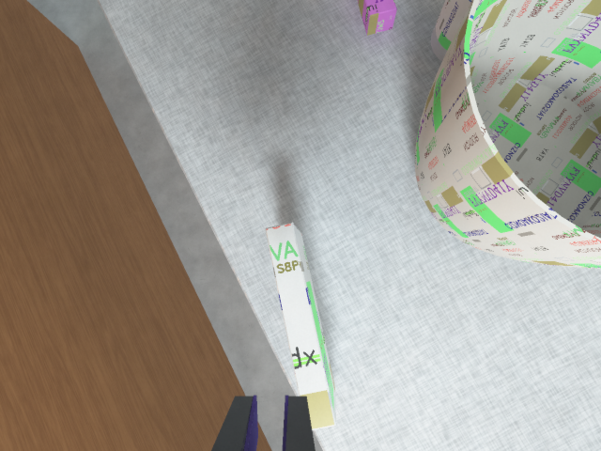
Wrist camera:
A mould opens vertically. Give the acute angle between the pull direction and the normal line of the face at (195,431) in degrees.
~90 degrees.
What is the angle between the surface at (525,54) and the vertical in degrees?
~8 degrees.
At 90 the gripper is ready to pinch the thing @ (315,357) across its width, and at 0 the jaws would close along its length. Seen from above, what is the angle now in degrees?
~78 degrees.
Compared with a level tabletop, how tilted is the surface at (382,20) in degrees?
~90 degrees.
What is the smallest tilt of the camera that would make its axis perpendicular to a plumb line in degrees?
~81 degrees.
